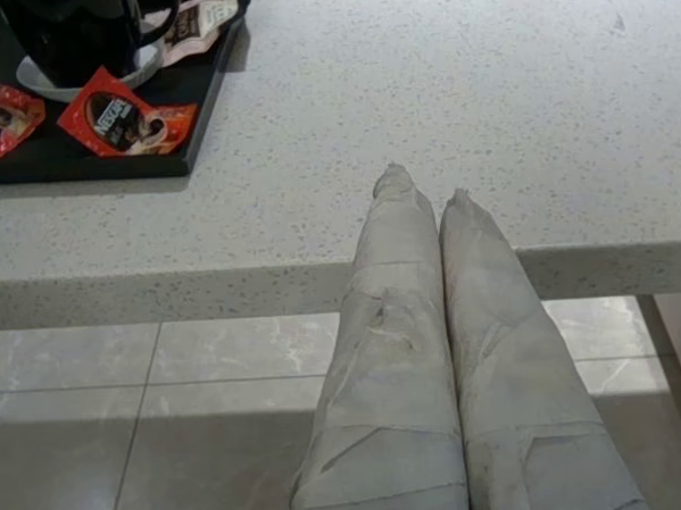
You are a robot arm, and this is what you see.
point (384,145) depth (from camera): 450 millimetres
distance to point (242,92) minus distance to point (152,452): -801 millimetres
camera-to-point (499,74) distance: 498 millimetres
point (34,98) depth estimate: 508 millimetres
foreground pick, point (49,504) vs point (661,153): Point (661,153)
